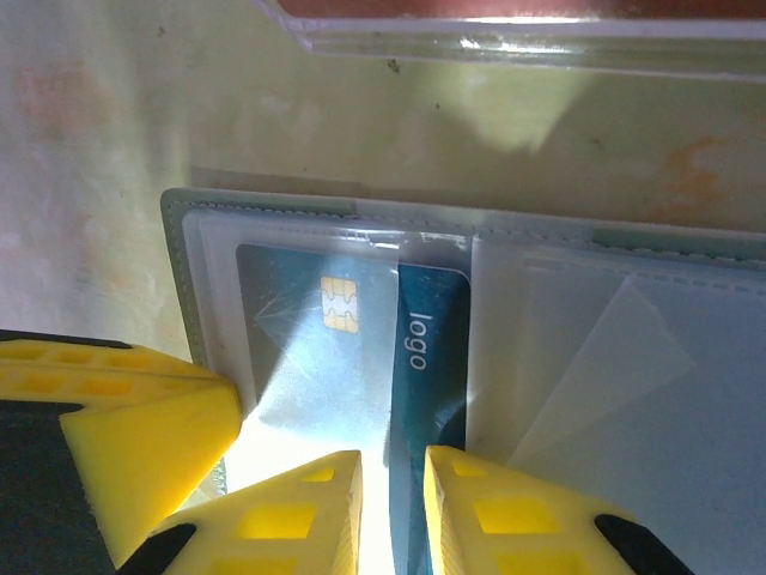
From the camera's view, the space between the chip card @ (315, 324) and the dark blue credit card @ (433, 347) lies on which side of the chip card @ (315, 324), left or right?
right

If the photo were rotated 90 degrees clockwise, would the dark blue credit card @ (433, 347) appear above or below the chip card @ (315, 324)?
below

